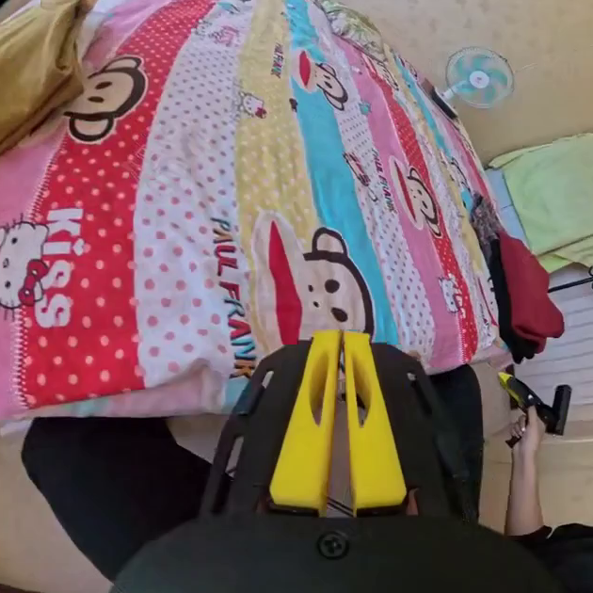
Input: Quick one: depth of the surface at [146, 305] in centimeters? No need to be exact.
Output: 22
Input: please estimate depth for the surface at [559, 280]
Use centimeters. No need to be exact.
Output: 140
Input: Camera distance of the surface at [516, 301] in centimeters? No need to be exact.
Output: 61
